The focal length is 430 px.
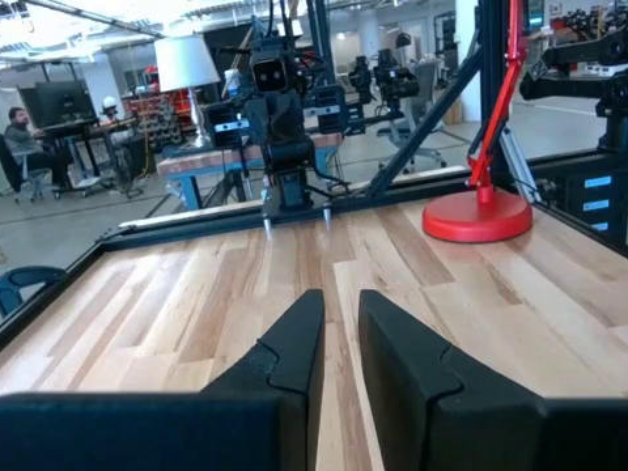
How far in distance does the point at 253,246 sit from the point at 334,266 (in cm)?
17.8

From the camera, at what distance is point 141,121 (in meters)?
4.470

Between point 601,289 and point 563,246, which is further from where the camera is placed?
point 563,246

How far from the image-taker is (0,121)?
14.426 feet

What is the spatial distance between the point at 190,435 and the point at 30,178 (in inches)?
212.45

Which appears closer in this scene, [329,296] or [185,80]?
[329,296]

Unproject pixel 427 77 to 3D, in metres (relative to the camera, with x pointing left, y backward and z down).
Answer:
(-0.531, -2.000, -0.742)

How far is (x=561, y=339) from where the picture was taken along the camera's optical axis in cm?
35.7

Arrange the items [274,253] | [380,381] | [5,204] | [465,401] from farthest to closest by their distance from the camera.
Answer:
[5,204] → [274,253] → [380,381] → [465,401]

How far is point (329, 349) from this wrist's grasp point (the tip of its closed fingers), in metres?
0.305

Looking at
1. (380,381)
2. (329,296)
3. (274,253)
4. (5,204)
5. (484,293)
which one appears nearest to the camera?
(380,381)

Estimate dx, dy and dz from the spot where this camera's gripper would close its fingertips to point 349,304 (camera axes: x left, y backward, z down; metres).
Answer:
(-0.031, -0.363, 0.057)

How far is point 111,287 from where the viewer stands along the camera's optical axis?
0.631 meters

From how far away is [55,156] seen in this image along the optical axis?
14.641 feet

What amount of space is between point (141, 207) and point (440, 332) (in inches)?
154.03

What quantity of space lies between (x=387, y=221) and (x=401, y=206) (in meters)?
0.075

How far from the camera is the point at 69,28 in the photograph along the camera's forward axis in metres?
4.300

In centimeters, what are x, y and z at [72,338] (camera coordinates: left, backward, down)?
(29.2, -50.3, 12.4)

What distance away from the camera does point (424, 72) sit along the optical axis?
1981mm

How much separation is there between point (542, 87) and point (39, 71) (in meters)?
5.144

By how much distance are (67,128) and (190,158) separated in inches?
139.41

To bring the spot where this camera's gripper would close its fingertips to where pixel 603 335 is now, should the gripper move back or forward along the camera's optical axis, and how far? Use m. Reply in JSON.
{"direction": "forward", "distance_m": 0.242}

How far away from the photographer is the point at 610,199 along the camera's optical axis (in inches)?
31.47

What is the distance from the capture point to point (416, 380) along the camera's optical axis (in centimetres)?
6.6

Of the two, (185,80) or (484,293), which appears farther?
(185,80)

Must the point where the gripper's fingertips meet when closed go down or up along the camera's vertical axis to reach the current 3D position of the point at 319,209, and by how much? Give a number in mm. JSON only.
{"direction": "up", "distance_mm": 66}

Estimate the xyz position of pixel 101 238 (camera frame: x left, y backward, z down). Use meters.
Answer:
(0.409, -0.805, 0.006)
